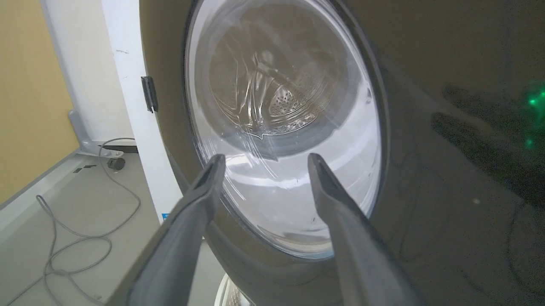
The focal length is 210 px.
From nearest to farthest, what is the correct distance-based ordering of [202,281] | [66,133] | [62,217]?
1. [202,281]
2. [62,217]
3. [66,133]

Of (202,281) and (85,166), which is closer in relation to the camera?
(202,281)

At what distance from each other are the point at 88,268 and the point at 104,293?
0.105 meters

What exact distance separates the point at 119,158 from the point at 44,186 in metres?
0.280

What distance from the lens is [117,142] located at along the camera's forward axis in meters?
1.003

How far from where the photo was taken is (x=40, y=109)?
730mm

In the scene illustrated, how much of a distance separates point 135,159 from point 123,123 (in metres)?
0.180

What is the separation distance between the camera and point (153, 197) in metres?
0.521

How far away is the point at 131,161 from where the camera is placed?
99.2 cm

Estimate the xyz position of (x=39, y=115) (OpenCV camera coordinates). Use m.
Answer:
(-0.860, -0.123, 0.729)

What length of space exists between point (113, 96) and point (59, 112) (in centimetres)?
20.7

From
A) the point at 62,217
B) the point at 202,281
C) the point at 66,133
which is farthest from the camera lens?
the point at 66,133

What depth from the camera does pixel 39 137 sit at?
0.734 m

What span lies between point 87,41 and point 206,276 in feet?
3.154

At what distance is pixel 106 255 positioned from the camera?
58.6cm

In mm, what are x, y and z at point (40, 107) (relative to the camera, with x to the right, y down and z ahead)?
(-858, -154, 729)

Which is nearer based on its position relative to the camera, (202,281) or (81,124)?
(202,281)

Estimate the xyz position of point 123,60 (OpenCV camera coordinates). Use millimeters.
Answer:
(-259, -156, 357)

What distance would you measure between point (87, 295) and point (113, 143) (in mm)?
719

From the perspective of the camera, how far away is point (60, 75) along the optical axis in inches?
31.29

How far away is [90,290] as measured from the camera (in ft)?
1.647

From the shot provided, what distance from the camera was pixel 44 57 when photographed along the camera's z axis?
723 mm
